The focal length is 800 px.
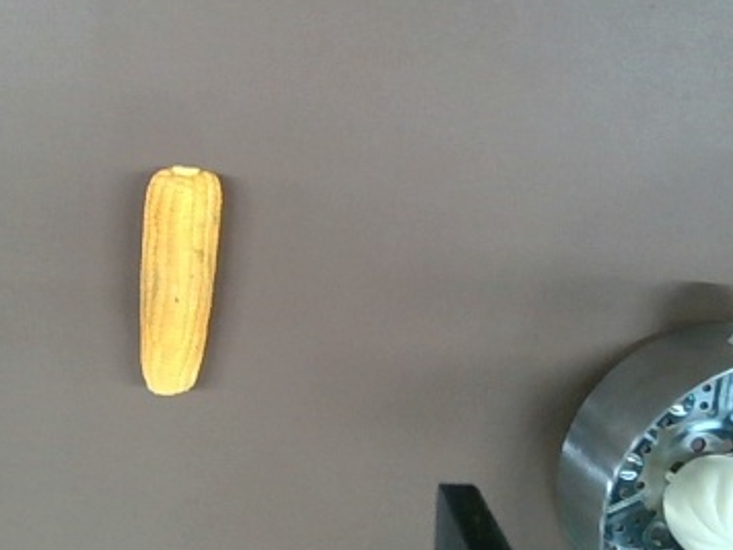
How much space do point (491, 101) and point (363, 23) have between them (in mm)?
103

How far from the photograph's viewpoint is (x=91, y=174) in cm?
52.8

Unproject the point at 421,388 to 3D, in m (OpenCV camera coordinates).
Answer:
(0.037, 0.081, 0.597)

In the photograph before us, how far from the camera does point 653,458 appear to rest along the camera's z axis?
2.096 ft

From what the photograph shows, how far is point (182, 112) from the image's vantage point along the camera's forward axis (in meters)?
0.53

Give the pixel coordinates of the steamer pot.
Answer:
[653,427]

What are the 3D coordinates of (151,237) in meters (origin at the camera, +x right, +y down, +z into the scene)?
(-0.141, -0.024, 0.509)

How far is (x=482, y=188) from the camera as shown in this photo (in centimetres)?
56.9

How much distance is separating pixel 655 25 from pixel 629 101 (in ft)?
0.18

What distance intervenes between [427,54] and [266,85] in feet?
0.36

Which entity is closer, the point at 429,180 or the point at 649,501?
the point at 429,180

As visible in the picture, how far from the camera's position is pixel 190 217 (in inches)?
19.89

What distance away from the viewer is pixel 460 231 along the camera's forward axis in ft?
1.88

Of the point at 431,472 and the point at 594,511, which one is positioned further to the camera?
the point at 431,472

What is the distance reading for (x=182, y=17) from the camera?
20.18 inches

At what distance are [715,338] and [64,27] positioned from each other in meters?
0.49

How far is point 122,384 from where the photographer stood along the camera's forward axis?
56.5cm
